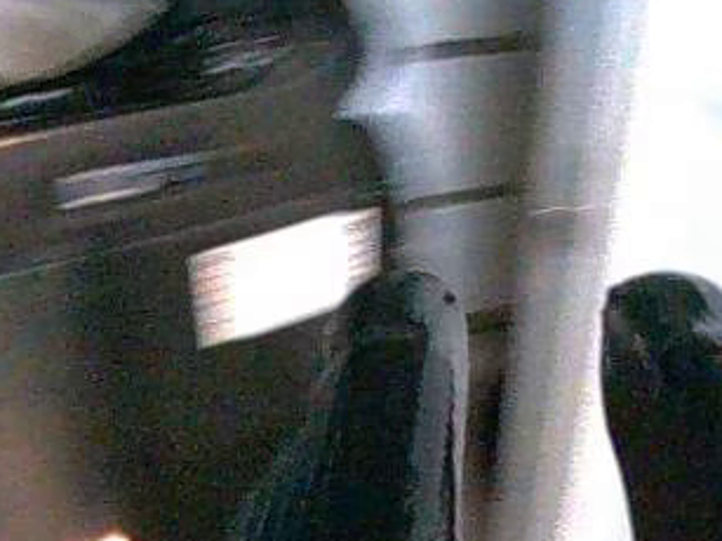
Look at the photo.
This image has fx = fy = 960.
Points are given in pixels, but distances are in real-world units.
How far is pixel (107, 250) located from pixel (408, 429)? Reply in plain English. They're about 11.6 inches apart.
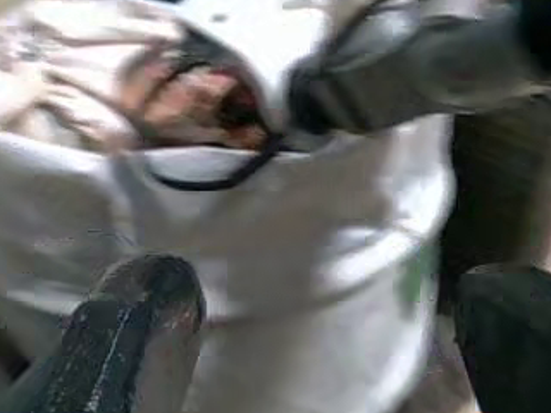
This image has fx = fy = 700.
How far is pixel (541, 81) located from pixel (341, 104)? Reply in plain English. They're about 3.8 inches apart.
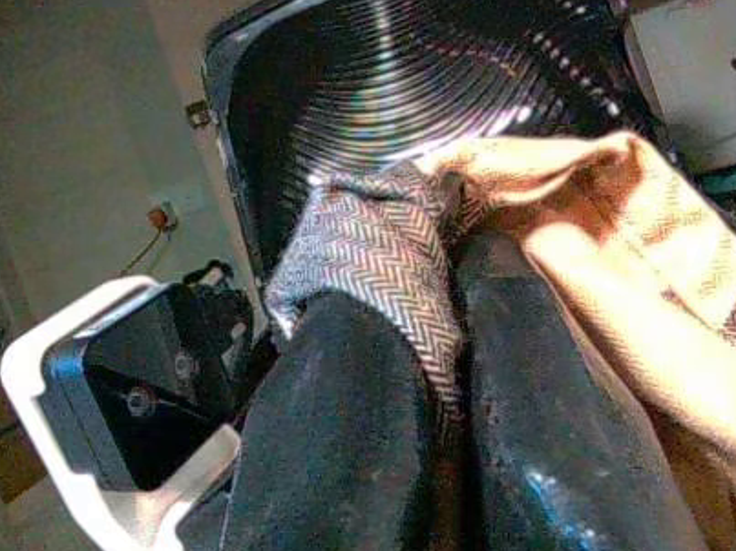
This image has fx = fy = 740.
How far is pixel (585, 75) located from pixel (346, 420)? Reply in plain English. They're about 30.0 inches apart.
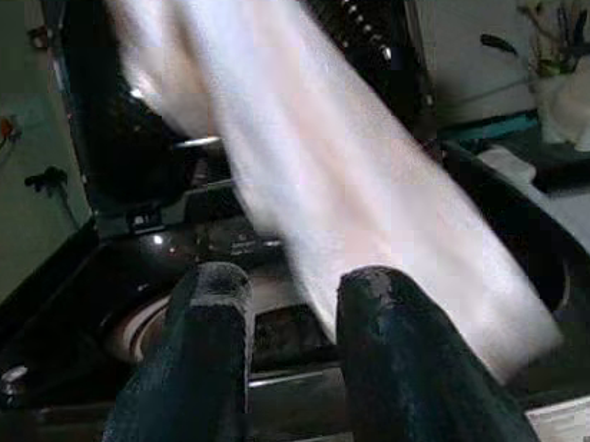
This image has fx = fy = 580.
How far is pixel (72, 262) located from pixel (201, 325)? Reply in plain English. They're about 29.6 inches apart.
